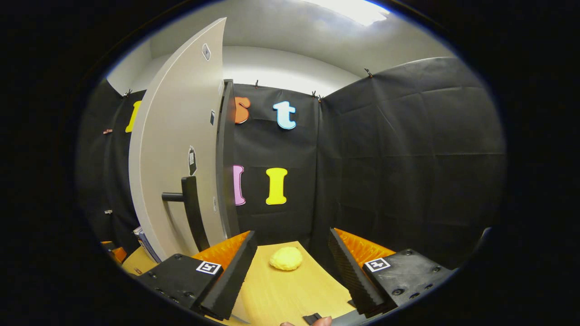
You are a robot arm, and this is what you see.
<question>Which is farther from the spot the photo was taken from, the surface at (x=205, y=254) or the surface at (x=352, y=130)?</question>
<answer>surface at (x=352, y=130)</answer>
<question>In this image, is the surface at (x=240, y=125) over 300 millimeters away from the camera?</question>
<answer>Yes.</answer>
<question>What's the camera depth reading for the surface at (x=223, y=184) in mm? Number only.</question>
<answer>368</answer>
<question>How long would a straight line from the surface at (x=240, y=125) to the surface at (x=205, y=254) be in mm? Number only.</question>
<answer>813</answer>
<question>The surface at (x=281, y=102) is how far from the camera in mm? Number only.</question>
<answer>786</answer>
<question>how far away is the surface at (x=277, y=152) from the camera in this shot
Give it in mm. Number only.</question>
<answer>828</answer>
<question>How far from the surface at (x=352, y=130) is the surface at (x=308, y=154) in mm? Number only.</question>
<answer>341</answer>
